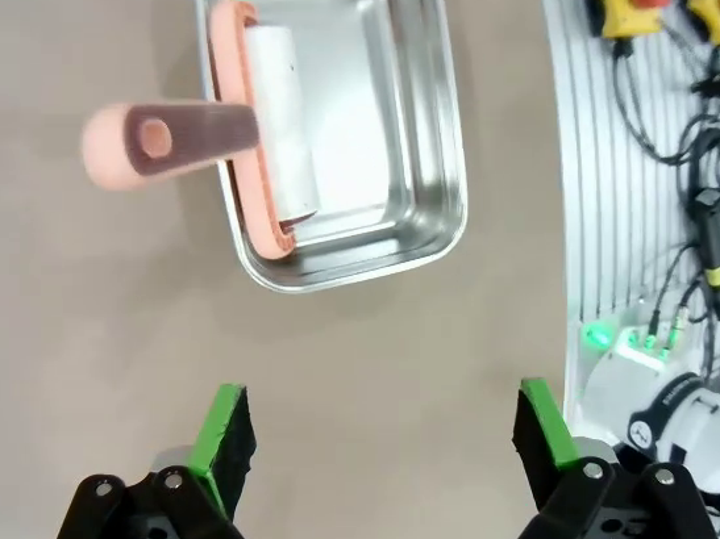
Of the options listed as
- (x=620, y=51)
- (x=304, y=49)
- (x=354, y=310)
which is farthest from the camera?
(x=620, y=51)

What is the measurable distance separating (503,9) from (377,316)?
23.3 cm

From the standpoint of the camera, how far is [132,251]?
26.2cm

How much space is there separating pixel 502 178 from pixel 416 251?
4.07 inches

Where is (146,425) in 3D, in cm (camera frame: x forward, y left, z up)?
(29.0, 14.4, -10.5)

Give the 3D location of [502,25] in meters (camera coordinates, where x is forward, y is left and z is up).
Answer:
(0.294, -0.098, 0.170)

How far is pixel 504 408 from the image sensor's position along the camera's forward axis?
1.238ft

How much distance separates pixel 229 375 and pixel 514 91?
27.4 centimetres

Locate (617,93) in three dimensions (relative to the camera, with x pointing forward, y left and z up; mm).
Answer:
(506, -319, 218)

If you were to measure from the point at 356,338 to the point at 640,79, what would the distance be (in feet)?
1.66

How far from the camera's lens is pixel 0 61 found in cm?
20.8

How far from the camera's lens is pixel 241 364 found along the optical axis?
0.30 m

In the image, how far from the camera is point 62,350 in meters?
0.26

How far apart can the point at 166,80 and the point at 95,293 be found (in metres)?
0.13

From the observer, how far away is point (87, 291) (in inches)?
10.20

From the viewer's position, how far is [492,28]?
292 millimetres

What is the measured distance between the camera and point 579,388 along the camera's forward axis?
1.969ft

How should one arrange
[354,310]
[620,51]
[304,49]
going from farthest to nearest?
[620,51]
[354,310]
[304,49]

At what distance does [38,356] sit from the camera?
257mm

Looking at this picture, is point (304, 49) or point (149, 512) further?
point (304, 49)

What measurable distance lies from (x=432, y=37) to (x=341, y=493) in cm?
32.9

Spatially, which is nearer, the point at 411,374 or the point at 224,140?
the point at 224,140
